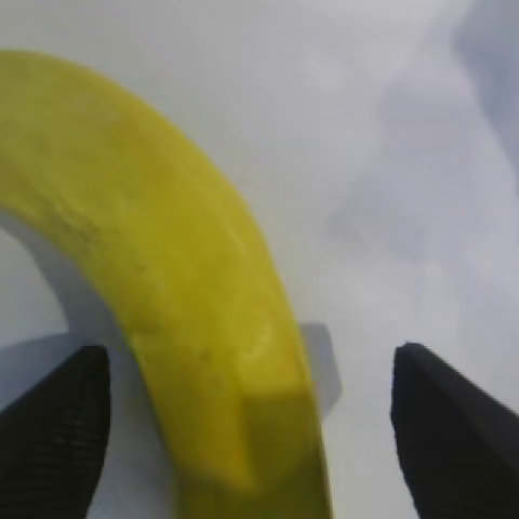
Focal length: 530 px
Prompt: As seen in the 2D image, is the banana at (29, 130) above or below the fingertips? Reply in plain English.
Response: The banana at (29, 130) appears above the fingertips in the 2D image.

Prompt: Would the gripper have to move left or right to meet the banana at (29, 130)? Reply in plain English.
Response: The banana at (29, 130) is positioned to the gripper's left.

